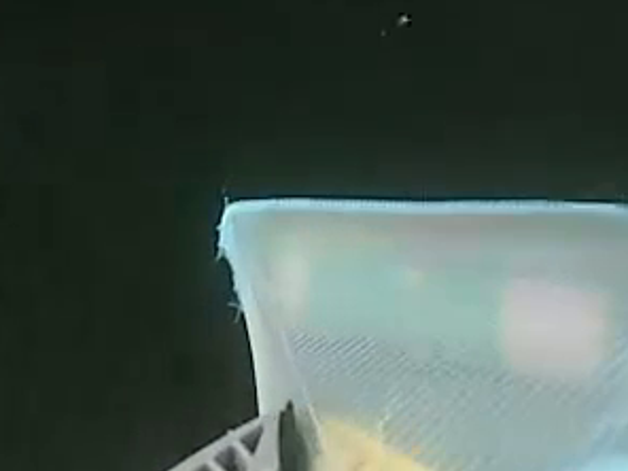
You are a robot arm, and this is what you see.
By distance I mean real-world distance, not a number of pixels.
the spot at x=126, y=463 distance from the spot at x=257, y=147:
4 in.
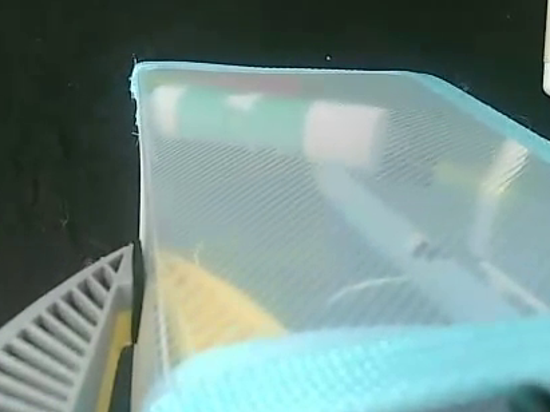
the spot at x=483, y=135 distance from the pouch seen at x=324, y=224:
3 in.
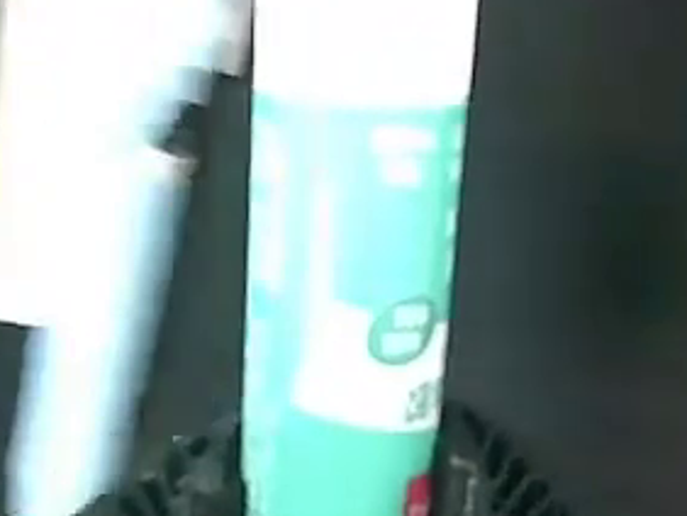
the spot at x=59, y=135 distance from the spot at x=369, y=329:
3 in.
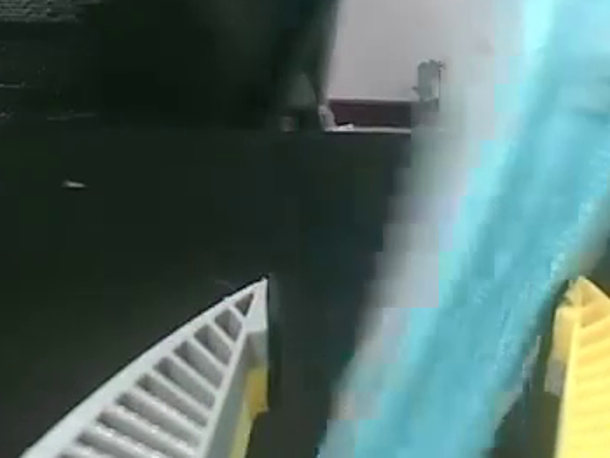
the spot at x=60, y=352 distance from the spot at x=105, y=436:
12 in.
